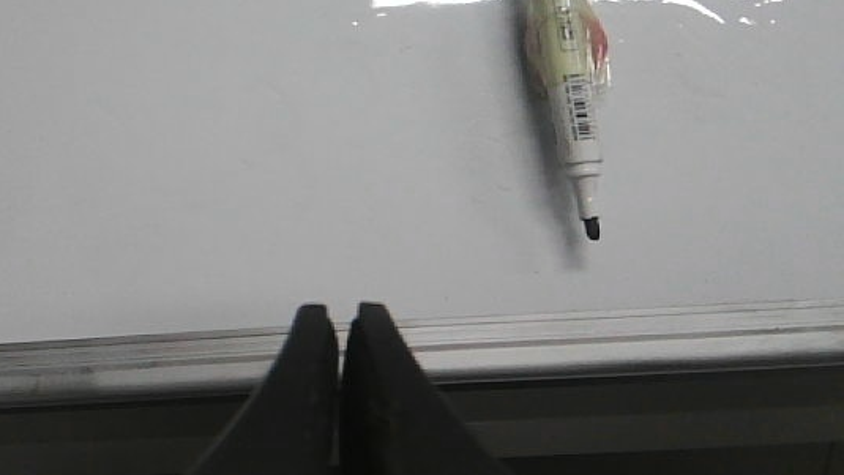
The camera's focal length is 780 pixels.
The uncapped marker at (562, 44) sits 0.190 meters from the gripper's fingertips.
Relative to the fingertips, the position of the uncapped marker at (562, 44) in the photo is higher.
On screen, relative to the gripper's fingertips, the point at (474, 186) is higher.
